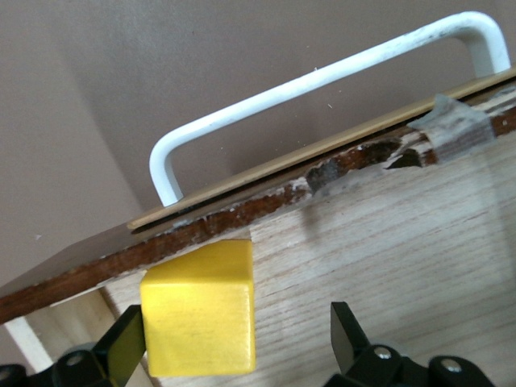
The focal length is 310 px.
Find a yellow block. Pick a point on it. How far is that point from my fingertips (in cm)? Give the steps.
Where the fingertips would meet: pixel (239, 308), depth ≈ 16.4 cm
Yellow block: pixel (200, 318), depth ≈ 13.2 cm
Ahead = object depth - fingertip depth = 13.2 - 16.4 = -3.2 cm
Right of the fingertips ≈ -1.4 cm
Down from the fingertips ≈ -0.7 cm
Distance = √(ahead² + right² + down²) = √((-3.2)² + (-1.4)² + (-0.7)²) = 3.6 cm
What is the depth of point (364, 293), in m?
0.200
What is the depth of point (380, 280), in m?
0.198
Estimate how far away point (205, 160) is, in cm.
26.9
